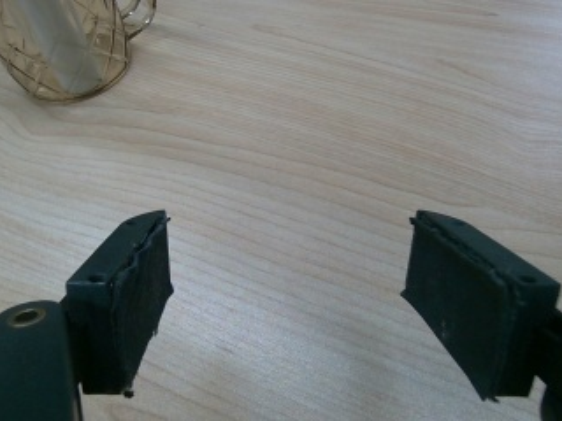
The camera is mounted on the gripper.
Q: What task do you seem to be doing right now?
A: It isn't clear, but my open gripper is over a table, perhaps before picking something up.
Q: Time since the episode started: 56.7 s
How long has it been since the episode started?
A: It has been 56.7 s since the episode started.
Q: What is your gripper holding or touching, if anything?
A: Nothing that I can see
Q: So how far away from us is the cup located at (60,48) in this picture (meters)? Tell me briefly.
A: About 0.19 m.
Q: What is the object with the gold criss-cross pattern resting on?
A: It is resting on a light wood-grain surface.
